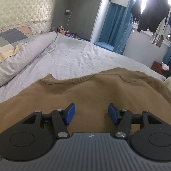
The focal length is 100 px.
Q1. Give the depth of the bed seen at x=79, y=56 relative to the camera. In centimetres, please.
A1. 60.8 cm

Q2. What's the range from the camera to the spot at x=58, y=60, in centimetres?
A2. 52.0 cm

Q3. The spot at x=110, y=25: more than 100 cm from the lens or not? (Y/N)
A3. Y

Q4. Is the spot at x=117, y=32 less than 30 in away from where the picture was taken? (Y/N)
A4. N

